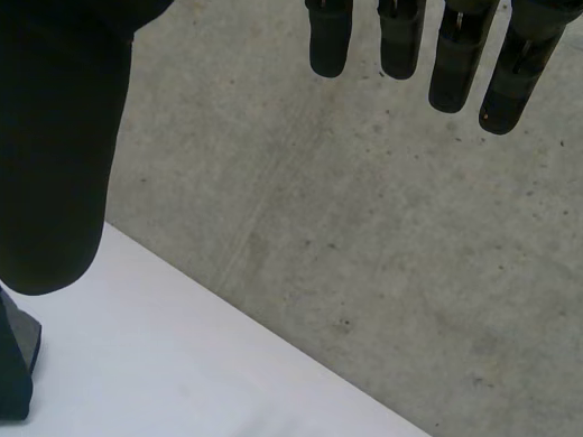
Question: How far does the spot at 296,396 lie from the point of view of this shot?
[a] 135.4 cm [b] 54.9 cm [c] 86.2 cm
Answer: b

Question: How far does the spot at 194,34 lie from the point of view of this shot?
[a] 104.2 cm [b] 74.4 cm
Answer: b

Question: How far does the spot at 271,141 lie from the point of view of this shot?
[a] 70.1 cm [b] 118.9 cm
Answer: a

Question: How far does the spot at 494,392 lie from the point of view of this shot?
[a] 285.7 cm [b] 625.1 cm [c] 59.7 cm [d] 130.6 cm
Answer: c

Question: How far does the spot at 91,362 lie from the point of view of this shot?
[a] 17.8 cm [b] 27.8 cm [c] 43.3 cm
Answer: c

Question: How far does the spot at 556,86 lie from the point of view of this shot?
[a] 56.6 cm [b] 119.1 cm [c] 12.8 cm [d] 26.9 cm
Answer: a

